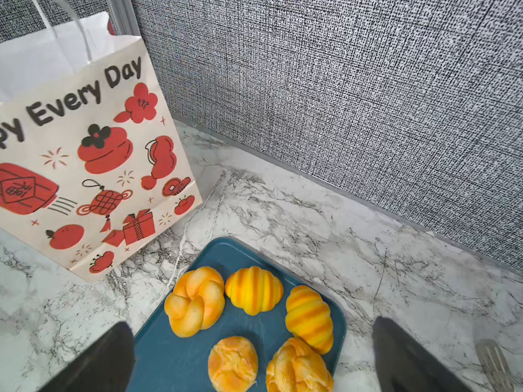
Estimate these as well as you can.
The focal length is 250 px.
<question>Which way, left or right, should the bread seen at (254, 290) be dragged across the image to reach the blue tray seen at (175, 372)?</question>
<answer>left</answer>
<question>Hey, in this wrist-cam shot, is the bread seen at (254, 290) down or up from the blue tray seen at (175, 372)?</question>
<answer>up</answer>
